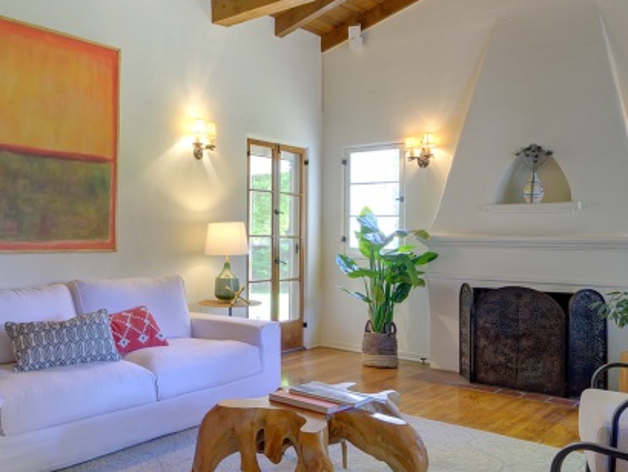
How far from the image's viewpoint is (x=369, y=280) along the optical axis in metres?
6.50

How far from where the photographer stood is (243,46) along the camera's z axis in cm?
587

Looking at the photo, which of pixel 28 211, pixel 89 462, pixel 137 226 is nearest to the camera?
pixel 89 462

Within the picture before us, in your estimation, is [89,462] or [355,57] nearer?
[89,462]

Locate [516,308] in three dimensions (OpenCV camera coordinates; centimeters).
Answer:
(155, 59, 562)

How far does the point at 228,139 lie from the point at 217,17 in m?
1.04

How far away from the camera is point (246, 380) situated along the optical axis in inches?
167

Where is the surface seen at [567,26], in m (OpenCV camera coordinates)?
(1.94, -1.67, 5.70)

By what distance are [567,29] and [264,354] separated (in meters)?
3.62

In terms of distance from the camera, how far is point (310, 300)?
6823mm

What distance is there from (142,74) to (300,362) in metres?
2.96

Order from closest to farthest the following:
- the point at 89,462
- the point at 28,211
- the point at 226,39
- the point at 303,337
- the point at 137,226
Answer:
1. the point at 89,462
2. the point at 28,211
3. the point at 137,226
4. the point at 226,39
5. the point at 303,337

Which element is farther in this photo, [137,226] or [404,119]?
[404,119]

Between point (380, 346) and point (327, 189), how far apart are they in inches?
70.1

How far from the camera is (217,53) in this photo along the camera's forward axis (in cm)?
557

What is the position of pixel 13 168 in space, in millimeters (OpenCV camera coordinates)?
(-1969, -441, 3881)

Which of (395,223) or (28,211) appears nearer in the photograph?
(28,211)

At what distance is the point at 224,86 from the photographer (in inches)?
223

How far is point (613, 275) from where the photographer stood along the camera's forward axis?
17.6ft

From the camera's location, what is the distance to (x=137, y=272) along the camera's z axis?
4.80m

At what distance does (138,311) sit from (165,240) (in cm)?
115

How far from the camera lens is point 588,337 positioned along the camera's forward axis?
5393 mm

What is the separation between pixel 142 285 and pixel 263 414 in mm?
1858
